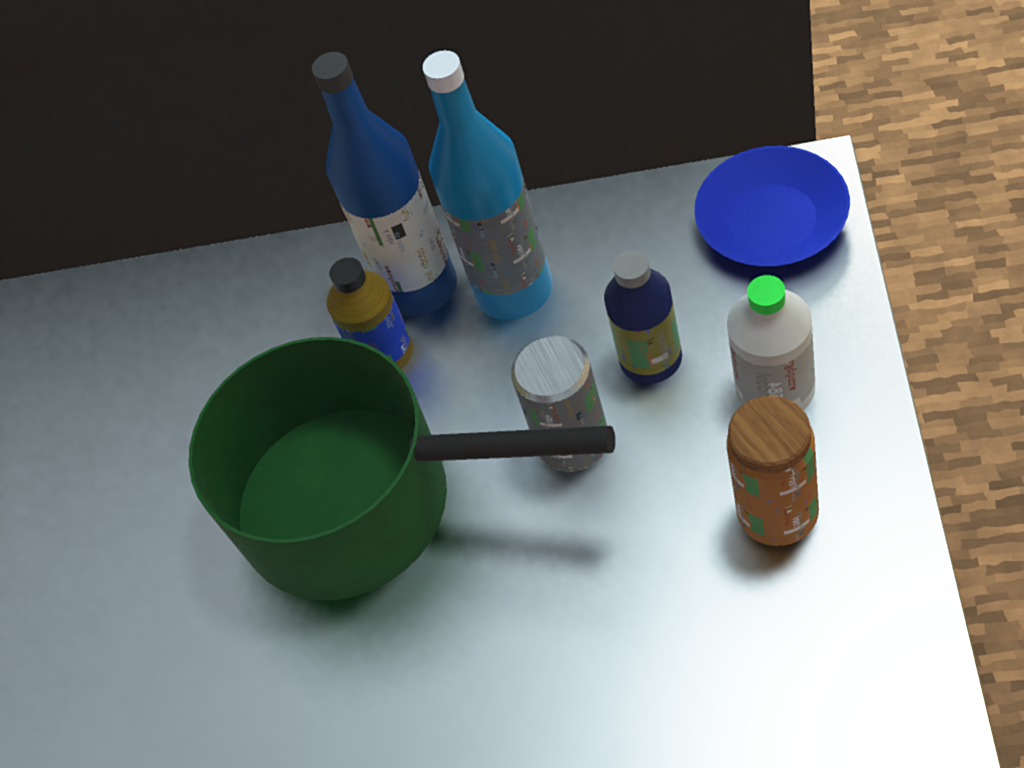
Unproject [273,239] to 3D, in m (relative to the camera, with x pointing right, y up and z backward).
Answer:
(-0.243, 0.147, -1.572)

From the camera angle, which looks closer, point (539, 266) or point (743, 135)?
point (539, 266)

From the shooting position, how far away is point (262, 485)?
4.613 ft

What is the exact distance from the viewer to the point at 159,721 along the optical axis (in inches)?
51.22

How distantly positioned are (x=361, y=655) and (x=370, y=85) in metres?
0.84

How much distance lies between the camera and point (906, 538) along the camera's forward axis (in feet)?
4.13

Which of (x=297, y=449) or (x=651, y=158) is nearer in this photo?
(x=297, y=449)

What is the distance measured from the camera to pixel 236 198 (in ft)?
6.71

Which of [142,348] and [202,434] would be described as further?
[142,348]

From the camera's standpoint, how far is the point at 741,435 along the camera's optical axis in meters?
1.19

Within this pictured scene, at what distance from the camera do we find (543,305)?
1.46 m

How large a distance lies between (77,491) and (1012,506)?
140.4 cm

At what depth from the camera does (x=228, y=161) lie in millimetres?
1986

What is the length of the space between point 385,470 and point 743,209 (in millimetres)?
422

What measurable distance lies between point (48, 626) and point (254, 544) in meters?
0.25

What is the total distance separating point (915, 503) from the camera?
50.21 inches

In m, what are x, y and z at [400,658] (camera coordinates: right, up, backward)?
(-0.093, -0.229, -1.289)
